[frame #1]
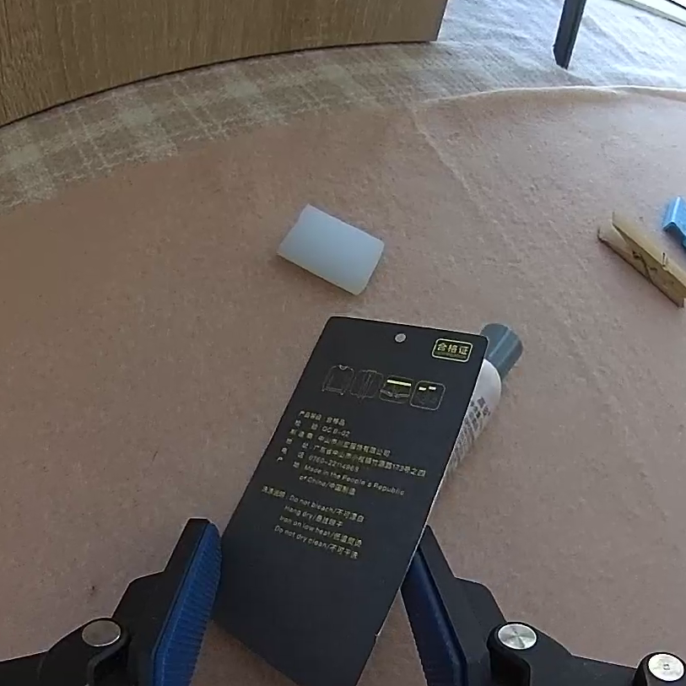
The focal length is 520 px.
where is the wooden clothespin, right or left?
right
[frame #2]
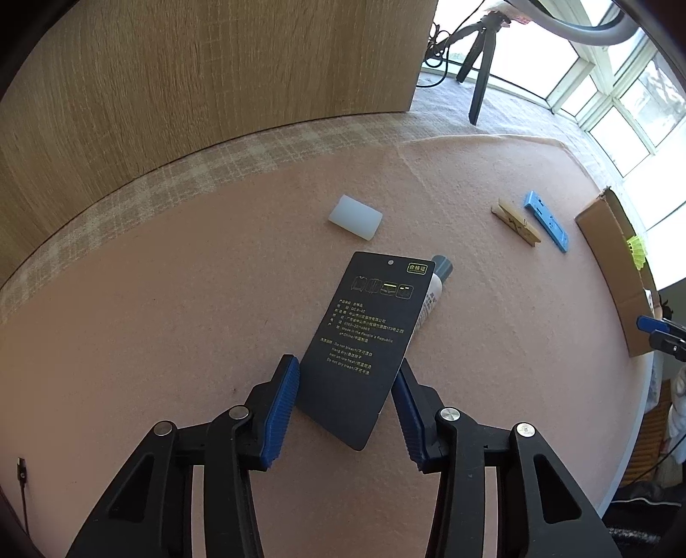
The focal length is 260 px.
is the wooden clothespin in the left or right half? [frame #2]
right
